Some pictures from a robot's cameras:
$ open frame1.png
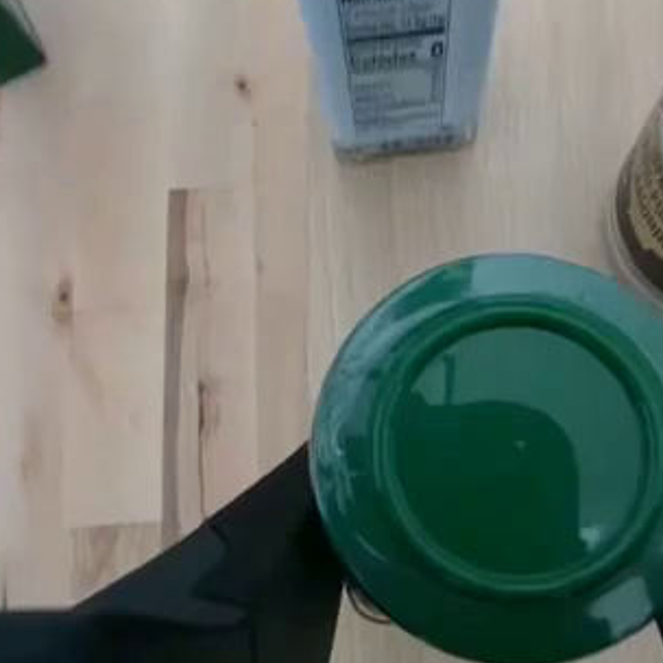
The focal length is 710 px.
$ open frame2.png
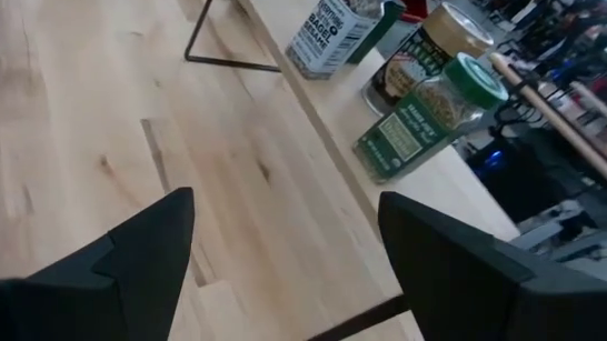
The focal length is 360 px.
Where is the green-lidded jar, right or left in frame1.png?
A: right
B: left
A: right
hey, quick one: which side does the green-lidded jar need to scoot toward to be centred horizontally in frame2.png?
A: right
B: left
B: left
